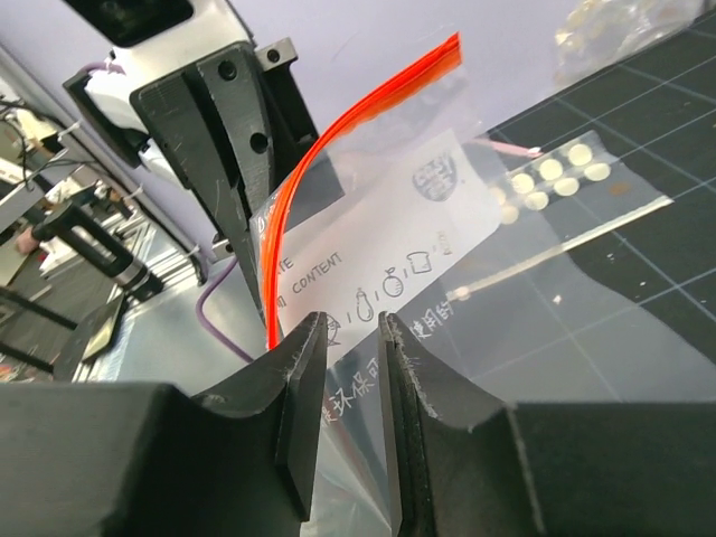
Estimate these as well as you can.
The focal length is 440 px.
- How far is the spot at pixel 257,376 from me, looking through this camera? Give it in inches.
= 3.4
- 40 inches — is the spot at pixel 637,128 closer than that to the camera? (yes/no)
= Yes
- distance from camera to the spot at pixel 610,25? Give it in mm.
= 654
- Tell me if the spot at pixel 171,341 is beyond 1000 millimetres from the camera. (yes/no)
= No
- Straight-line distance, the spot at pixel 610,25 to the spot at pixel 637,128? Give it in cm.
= 19.3
